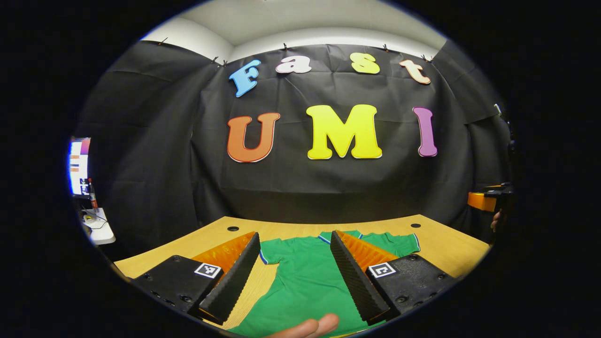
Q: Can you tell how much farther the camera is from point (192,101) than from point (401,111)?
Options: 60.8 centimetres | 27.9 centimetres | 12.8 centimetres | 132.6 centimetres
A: 12.8 centimetres
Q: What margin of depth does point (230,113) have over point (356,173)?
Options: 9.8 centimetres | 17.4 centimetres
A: 17.4 centimetres
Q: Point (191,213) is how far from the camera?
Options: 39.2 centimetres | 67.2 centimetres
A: 67.2 centimetres
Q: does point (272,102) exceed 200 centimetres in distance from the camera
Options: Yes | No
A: No
